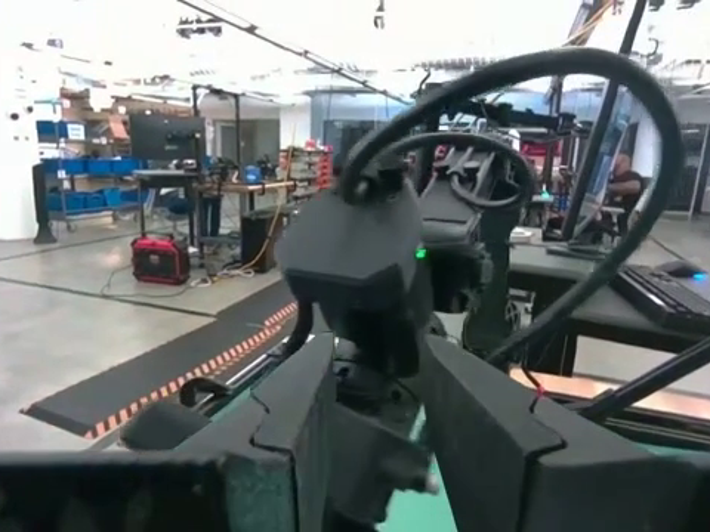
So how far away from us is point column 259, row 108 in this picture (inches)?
Approximately 231.8 in.
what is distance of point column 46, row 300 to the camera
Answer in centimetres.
Point column 46, row 300 sits about 376.4 cm away.
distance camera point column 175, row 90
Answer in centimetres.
Point column 175, row 90 sits about 582.9 cm away.
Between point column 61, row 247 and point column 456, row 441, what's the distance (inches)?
Close to 249.8 in.
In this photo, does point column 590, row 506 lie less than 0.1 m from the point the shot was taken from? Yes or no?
yes
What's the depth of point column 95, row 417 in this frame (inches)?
It's roughly 88.0 in from the lens.
